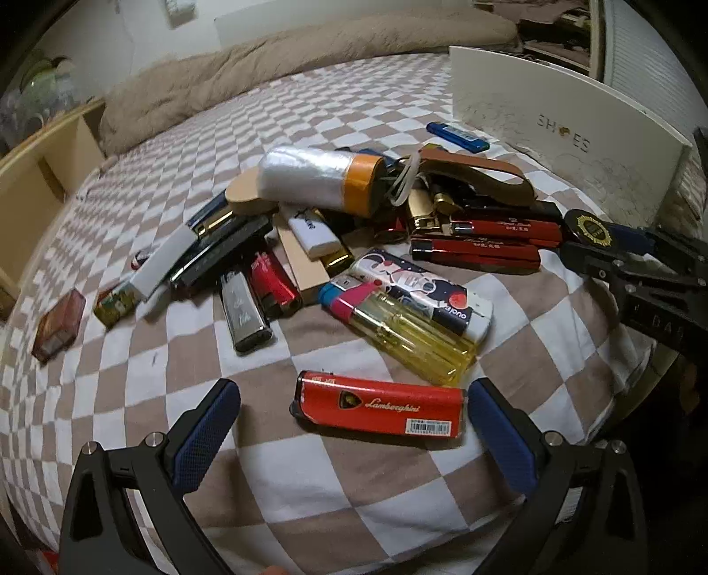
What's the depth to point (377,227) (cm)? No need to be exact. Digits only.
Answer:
17
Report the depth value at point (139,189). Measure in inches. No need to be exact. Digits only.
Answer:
14
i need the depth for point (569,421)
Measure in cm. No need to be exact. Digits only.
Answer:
9
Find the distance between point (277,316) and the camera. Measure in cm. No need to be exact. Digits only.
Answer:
15
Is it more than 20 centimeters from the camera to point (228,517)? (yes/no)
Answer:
no
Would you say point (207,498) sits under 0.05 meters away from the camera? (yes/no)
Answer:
no
